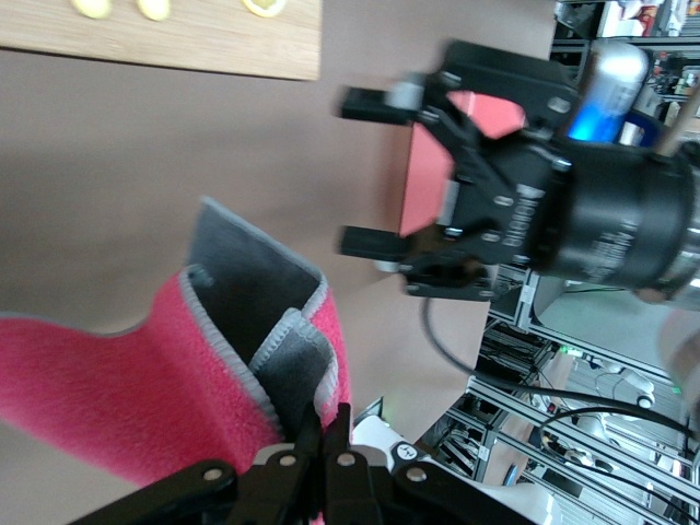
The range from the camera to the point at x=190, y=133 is 41.8 centimetres.
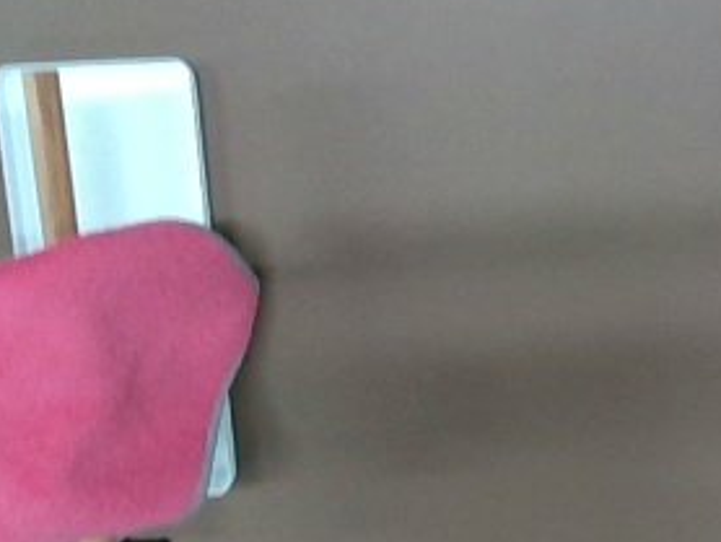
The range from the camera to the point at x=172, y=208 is 55.8 centimetres.
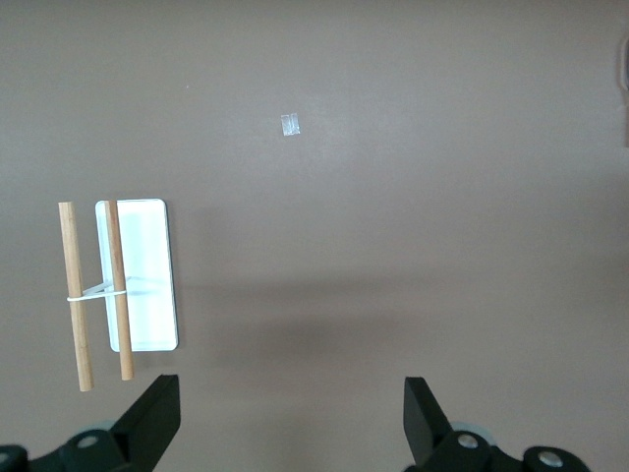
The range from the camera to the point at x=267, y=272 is 59.5 centimetres.
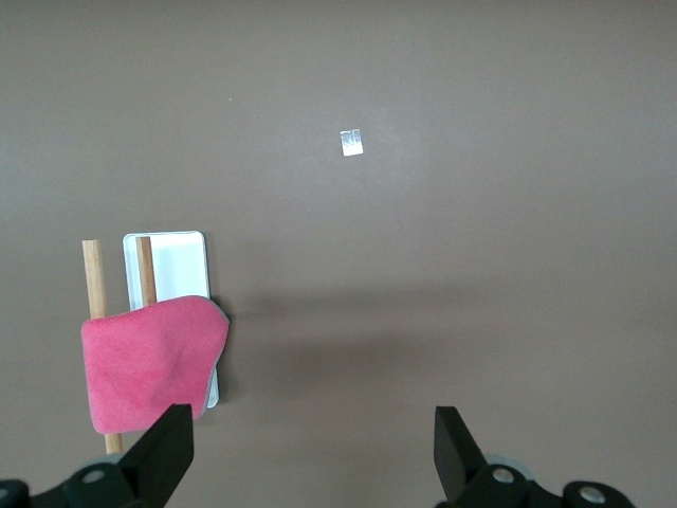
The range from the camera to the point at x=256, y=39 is 50.0 centimetres.
